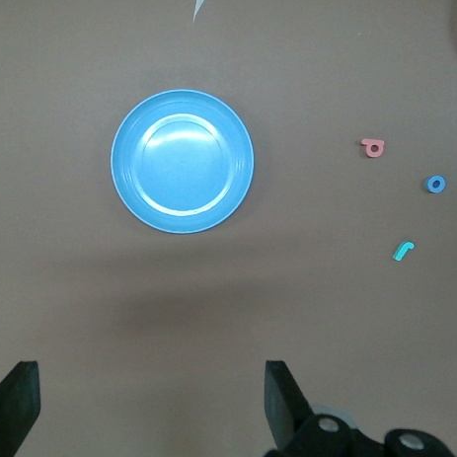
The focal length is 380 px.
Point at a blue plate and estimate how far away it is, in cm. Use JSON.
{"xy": [182, 153], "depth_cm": 54.4}
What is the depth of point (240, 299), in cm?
58.0
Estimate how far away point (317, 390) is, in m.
0.60
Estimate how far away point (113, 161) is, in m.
0.53
